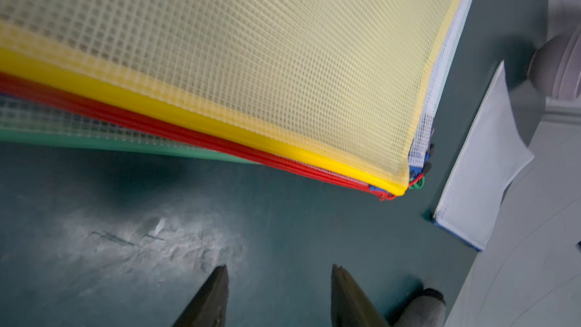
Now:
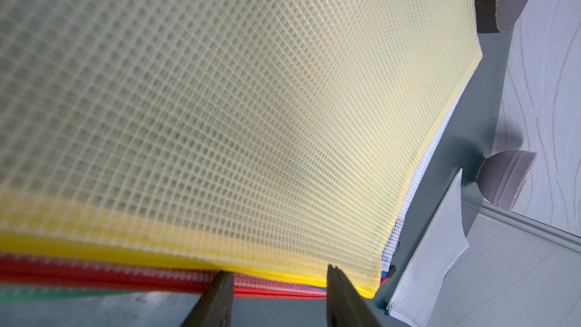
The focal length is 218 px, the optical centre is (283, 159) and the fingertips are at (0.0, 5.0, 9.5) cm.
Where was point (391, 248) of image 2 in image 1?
[422, 145]
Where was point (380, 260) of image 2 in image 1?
[407, 159]
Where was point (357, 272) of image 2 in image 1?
[381, 169]
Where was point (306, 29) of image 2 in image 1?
out of view
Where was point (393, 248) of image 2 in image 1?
[424, 145]
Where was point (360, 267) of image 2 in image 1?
[384, 165]
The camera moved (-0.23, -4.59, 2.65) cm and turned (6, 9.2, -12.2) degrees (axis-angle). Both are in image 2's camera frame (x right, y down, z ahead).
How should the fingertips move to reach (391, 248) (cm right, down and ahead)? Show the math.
Same point in image 1: (422, 145)
Lens distortion: small, but non-square pixels can throw off triangulation
Estimated depth ≈ 21.0 cm
Right of the camera ≈ 10.4 cm
Down from the camera ≈ 8.1 cm
From the fingertips = (right, down, depth) - fingertips = (10.4, 8.1, 21.0) - (0.0, 5.0, 9.5) = (10.4, 3.1, 11.5) cm
Between the fingers? no
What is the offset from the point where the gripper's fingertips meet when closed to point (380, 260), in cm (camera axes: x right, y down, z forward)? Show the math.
Same point in image 1: (407, 159)
Lens distortion: small, but non-square pixels can throw off triangulation
Estimated depth ≈ 19.3 cm
Right of the camera ≈ 8.5 cm
Down from the camera ≈ 8.3 cm
From the fingertips = (right, down, depth) - fingertips = (8.5, 8.3, 19.3) - (0.0, 5.0, 9.5) = (8.5, 3.3, 9.8) cm
Between the fingers? no
